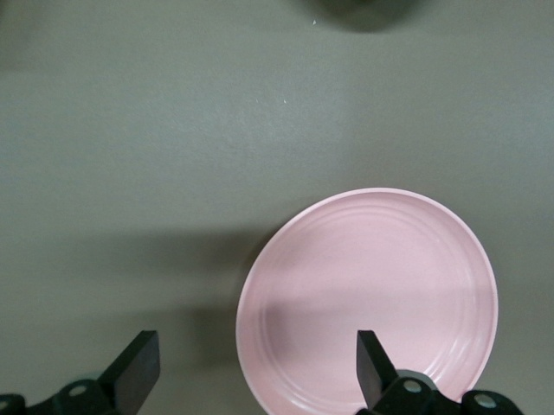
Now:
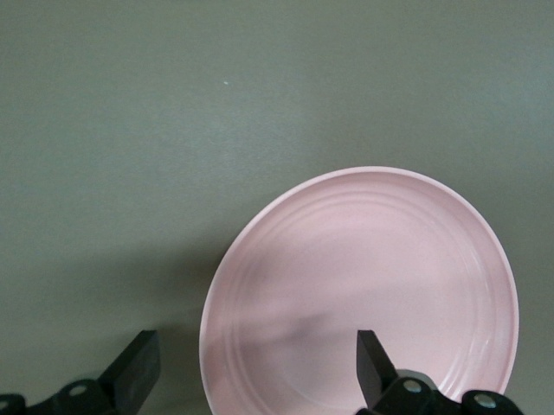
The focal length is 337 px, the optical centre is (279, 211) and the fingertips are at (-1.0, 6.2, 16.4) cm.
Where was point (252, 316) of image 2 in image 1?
[279, 295]
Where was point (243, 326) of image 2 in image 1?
[271, 303]
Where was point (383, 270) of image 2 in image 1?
[390, 273]
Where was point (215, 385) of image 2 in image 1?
[245, 348]
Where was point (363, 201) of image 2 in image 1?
[382, 214]
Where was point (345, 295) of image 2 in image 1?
[356, 288]
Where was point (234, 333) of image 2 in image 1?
[263, 307]
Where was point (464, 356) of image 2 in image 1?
[446, 354]
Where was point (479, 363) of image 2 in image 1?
[458, 360]
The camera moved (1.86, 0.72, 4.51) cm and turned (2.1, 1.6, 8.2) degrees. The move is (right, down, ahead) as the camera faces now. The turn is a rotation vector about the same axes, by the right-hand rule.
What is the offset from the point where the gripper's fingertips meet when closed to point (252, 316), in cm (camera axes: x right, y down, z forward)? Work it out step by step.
Same point in image 1: (279, 295)
Lens distortion: small
With the camera's turn undone = (279, 295) rotated by (-2.1, -1.6, -8.2) degrees = (283, 308)
Disparity in x = 283 - 252 = 31 px
Pixels from centre = 283 - 279 = 4 px
Depth = (focal length × move right - pixels from centre × move ahead) / disparity = (337 × 1.86 - 4 × 4.51) / 31 = (626.82 - 18.04) / 31 = 608.78 / 31 = 19.6 cm
Right of the camera = (x - centre x) × depth / focal length = (252 - 279) × 19.6 / 337 = -1.6 cm
Down from the camera = (y - centre y) × depth / focal length = (316 - 211) × 19.6 / 337 = 6.1 cm
From the fingertips = (right, down, depth) - fingertips = (-1.6, 6.1, 19.6) - (-1.0, 6.2, 16.4) = (-0.6, -0.1, 3.2) cm
Between the fingers? no
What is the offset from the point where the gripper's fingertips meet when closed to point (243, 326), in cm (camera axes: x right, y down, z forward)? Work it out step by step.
Same point in image 1: (271, 303)
Lens distortion: small
With the camera's turn undone = (271, 303) rotated by (-2.1, -1.6, -8.2) degrees = (276, 317)
Disparity in x = 276 - 243 = 33 px
Pixels from centre = 276 - 279 = -3 px
Depth = (focal length × move right - pixels from centre × move ahead) / disparity = (337 × 1.86 - (-3) × 4.51) / 33 = (626.82 - (-13.53)) / 33 = 640.35 / 33 = 19.4 cm
Right of the camera = (x - centre x) × depth / focal length = (243 - 279) × 19.4 / 337 = -2.1 cm
Down from the camera = (y - centre y) × depth / focal length = (326 - 211) × 19.4 / 337 = 6.6 cm
From the fingertips = (right, down, depth) - fingertips = (-2.1, 6.6, 19.4) - (-1.0, 6.2, 16.4) = (-1.1, 0.4, 3.0) cm
Between the fingers? no
